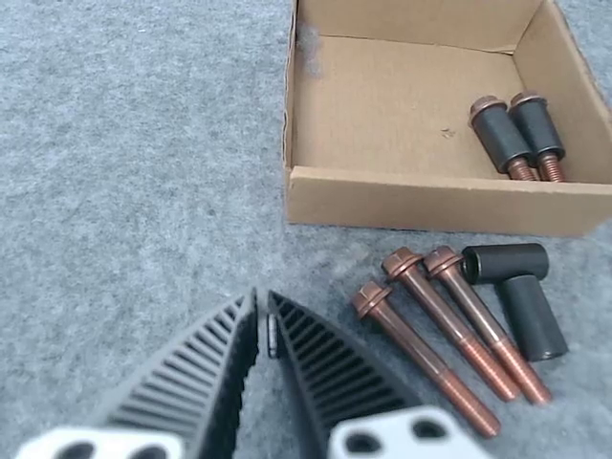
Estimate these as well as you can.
distance from camera to pixel [230, 219] = 20.5 cm
range to pixel [518, 334] = 17.8 cm
larger camera distance pixel [185, 13] or pixel [325, 180] = Pixel [185, 13]
